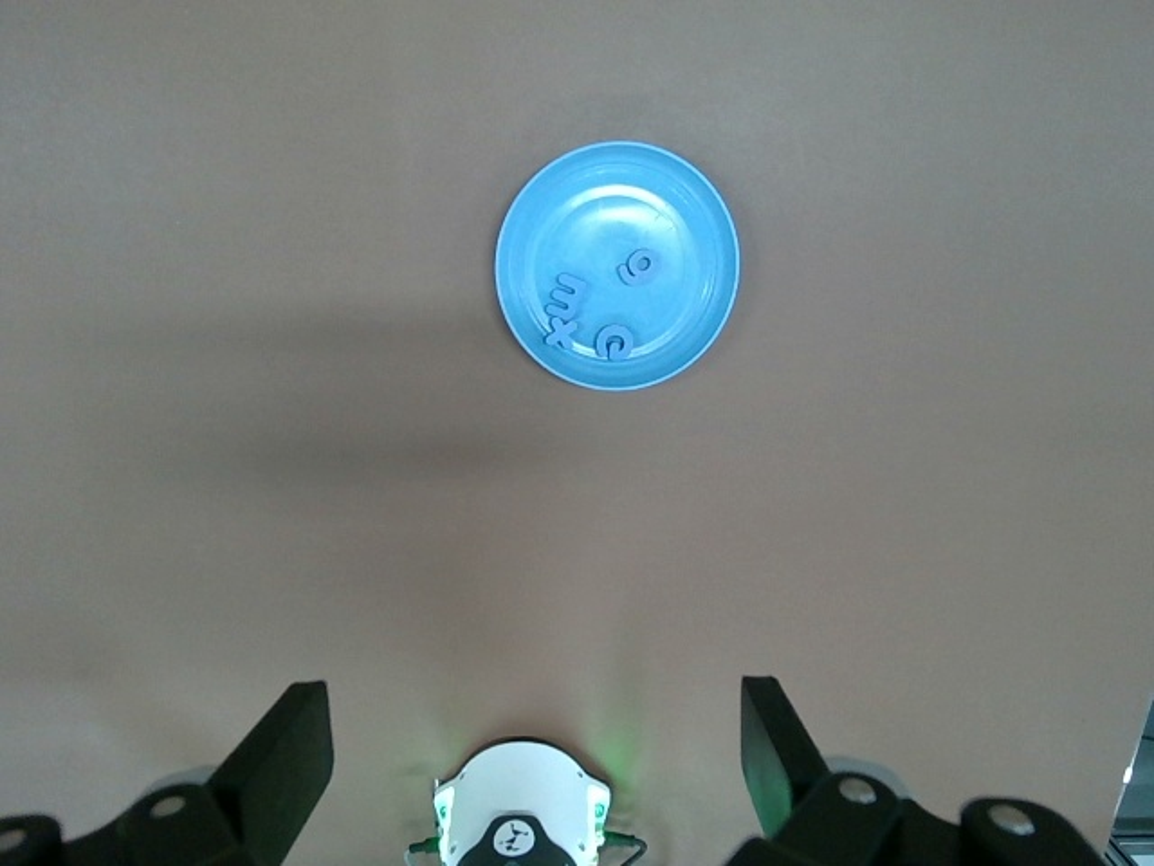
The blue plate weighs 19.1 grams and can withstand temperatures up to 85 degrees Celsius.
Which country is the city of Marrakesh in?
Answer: Morocco
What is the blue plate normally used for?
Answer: It is normally used for holding or serving food.
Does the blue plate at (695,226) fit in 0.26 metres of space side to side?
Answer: Yes
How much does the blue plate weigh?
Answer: 19.1 grams
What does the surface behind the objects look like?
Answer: It is a plain, smooth, greyish-brown surface.
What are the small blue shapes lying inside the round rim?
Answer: Letters of the alphabet
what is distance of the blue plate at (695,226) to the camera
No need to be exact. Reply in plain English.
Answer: Depth: 0.56 metres.
